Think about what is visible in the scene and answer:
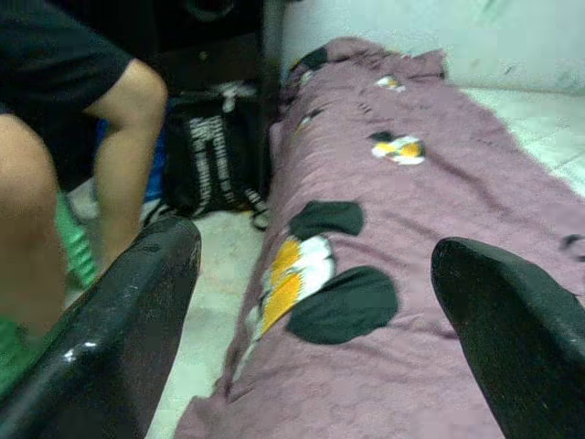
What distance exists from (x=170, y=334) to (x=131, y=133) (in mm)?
751

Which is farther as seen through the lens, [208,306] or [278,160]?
[278,160]

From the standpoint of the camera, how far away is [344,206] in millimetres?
471

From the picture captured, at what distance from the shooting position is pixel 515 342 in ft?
0.22

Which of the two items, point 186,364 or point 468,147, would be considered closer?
point 468,147

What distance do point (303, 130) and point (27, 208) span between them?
0.55 m

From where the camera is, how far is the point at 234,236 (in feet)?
3.74

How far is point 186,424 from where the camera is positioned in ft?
1.90

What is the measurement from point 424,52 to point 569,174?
2.604 feet

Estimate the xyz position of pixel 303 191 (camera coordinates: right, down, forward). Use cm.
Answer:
(1.5, -3.9, 54.5)

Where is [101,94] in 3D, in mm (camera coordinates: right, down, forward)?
(-356, -228, 684)

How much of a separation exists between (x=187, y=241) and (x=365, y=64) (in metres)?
1.25

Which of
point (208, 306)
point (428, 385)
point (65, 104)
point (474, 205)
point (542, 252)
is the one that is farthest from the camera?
point (208, 306)

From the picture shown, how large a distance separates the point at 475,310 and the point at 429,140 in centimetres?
68.9

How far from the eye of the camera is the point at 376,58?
122.0 cm

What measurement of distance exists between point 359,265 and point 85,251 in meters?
0.76

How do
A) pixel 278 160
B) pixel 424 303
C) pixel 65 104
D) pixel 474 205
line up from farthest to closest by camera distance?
pixel 278 160
pixel 65 104
pixel 474 205
pixel 424 303

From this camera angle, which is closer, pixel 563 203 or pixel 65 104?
pixel 563 203

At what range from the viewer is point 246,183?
3.941ft

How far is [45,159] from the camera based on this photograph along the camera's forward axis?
445 mm

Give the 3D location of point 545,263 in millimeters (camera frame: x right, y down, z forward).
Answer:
(260, 47, 380)

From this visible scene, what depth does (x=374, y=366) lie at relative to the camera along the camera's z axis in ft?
0.84

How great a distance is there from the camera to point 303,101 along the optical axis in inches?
41.24
